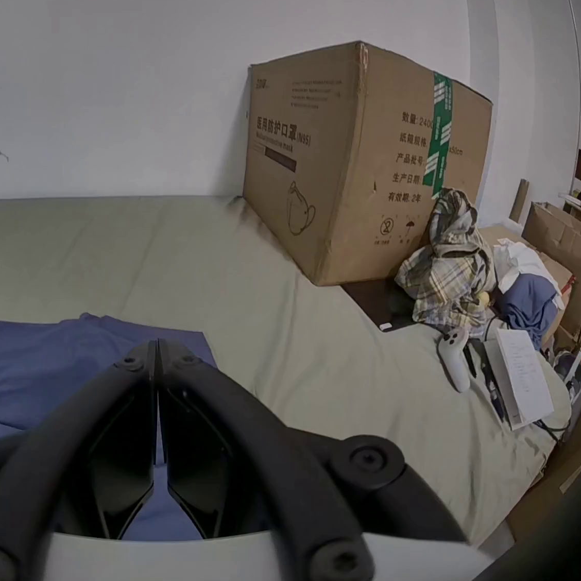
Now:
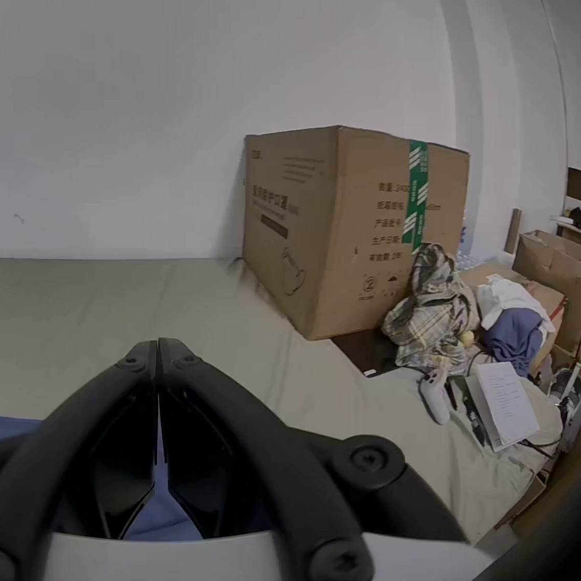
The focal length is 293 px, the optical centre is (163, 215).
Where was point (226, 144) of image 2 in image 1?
[228, 74]
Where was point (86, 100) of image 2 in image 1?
[74, 26]
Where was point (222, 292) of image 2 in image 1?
[221, 230]
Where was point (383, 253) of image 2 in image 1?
[403, 192]
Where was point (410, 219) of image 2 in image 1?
[432, 159]
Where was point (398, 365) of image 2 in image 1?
[415, 320]
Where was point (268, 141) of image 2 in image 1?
[275, 68]
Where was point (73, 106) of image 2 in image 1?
[60, 34]
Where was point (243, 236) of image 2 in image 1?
[245, 173]
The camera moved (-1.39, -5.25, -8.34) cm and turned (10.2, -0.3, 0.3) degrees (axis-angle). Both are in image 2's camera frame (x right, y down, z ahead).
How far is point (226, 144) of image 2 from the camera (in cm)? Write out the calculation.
Match in image 1: (228, 74)
Lens distortion: too large to triangulate
Estimated depth ≈ 110.3 cm
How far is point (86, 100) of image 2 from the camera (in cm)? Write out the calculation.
Match in image 1: (74, 26)
Lens distortion: too large to triangulate
Estimated depth ≈ 103.7 cm
